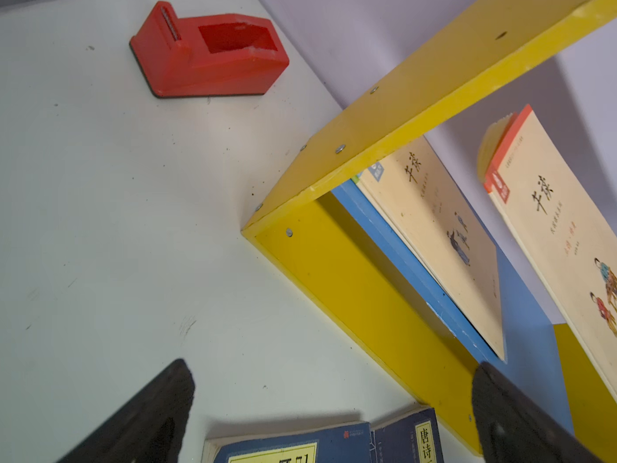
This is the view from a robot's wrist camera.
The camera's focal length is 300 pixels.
Query: To extend this photo's scene beyond the red tape dispenser, continuing away from the gripper, should I add canvas on the left or right edge?
Result: left
Query: Suppose the cream book at <613, 311> is dragged straight away from the red tape dispenser. Which way does it move in the camera's view, right or left?
Result: right
Query: In a photo editor, should I drag the cream book at <613, 311> left or right to bring it horizontally closer to the navy book at <340, 443>?
Result: left
